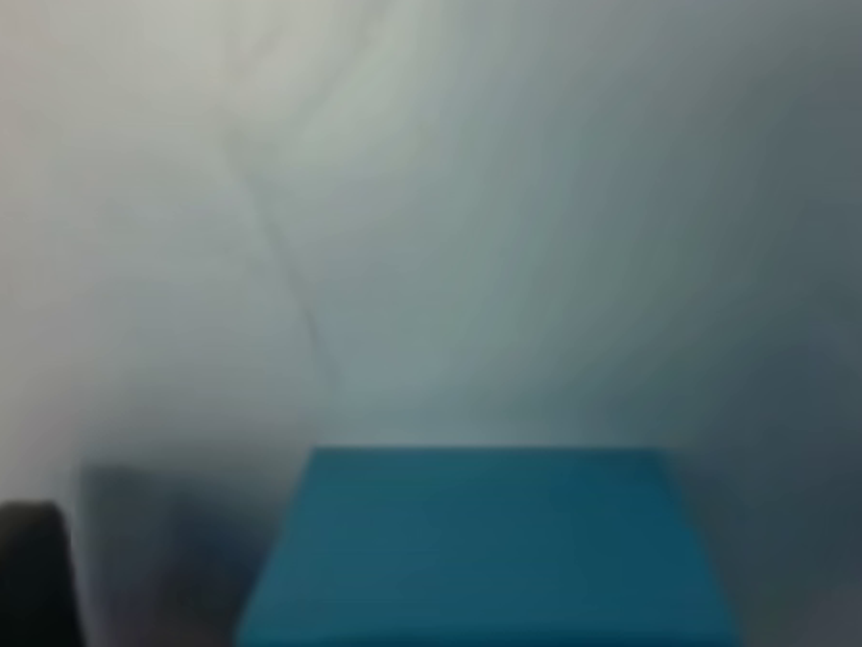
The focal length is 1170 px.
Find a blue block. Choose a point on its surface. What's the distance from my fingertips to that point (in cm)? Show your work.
Where the fingertips would meet: at (467, 544), depth ≈ 12.0 cm
Blue block: at (488, 576), depth ≈ 10.3 cm
Forward = object depth − fingertip depth = 10.3 − 12.0 = -1.7 cm
Right of the fingertips ≈ 0.1 cm
Down from the fingertips ≈ -0.1 cm
Total distance = √(forward² + right² + down²) = √((-1.7)² + 0.1² + (-0.1)²) = 1.7 cm
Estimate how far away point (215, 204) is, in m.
0.127
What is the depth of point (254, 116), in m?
0.125
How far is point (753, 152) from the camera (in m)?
0.124
